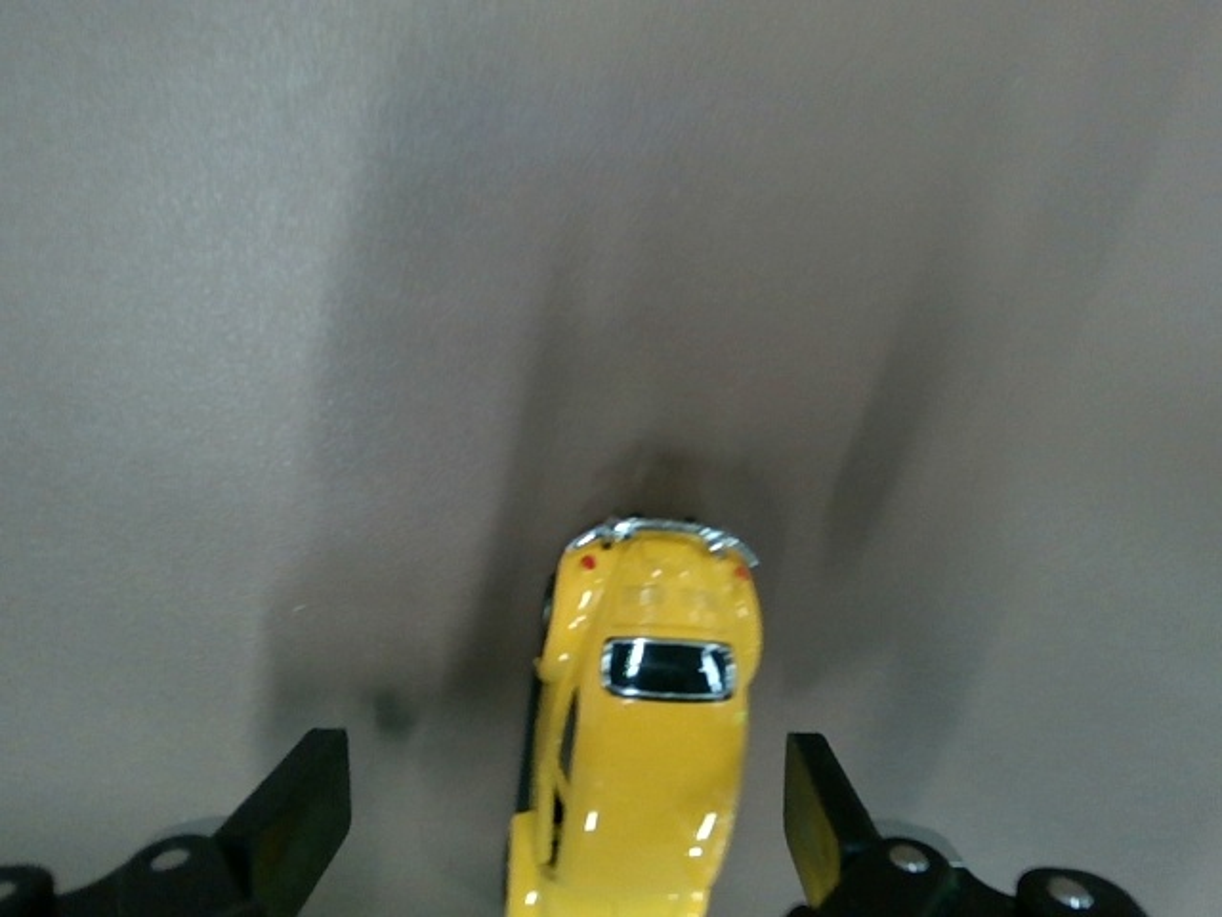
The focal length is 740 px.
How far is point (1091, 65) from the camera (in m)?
0.153
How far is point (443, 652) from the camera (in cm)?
16.4
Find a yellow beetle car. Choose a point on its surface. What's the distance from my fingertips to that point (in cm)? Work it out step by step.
Where the fingertips would meet: pixel (570, 746), depth ~ 16.4 cm
Yellow beetle car: pixel (646, 663), depth ~ 13.4 cm
Forward = object depth - fingertip depth = 13.4 - 16.4 = -3.0 cm
Right of the fingertips ~ 1.6 cm
Down from the fingertips ~ -2.7 cm
Straight-line distance = sqrt(forward**2 + right**2 + down**2) = sqrt((-3.0)**2 + 1.6**2 + (-2.7)**2) = 4.3 cm
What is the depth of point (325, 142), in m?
0.134
